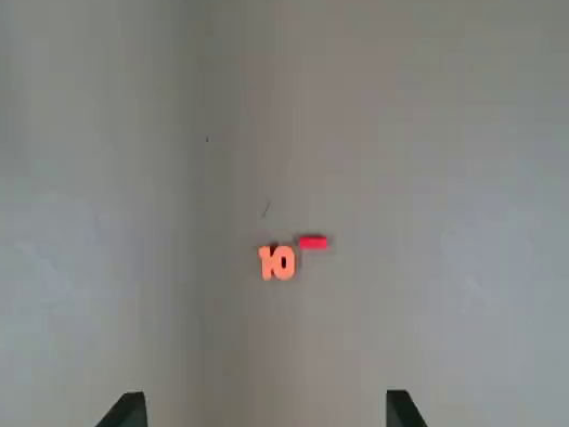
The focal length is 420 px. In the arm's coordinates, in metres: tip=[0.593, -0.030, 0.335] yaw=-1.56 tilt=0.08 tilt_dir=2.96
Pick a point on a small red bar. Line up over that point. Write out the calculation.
Small red bar: at (307, 241)
Going straight down, the gripper lands at: (291, 239)
Gap right in the image ≈ 0.018 m
Gap up in the image ≈ 0.000 m
Image right, in the arm's axes = (cos(yaw), sin(yaw)) = (cos(-1.56), sin(-1.56)) = (0.011, -1.000)
Image up, in the arm's axes = (-sin(yaw), cos(yaw)) = (1.000, 0.011)
Move = gap right * image right + gap up * image up = 0.018 * (0.011, -1.000) + 0.000 * (1.000, 0.011) = (0.000, -0.018) m
Target = tip + move = (0.593, -0.030) + (0.000, -0.018) = (0.593, -0.048) m
Length of the move = sqrt(0.000^2 + (-0.018)^2) = 0.018 m
Lined up before the move (within 0.02 m)? 0.018 < 0.02, so yes
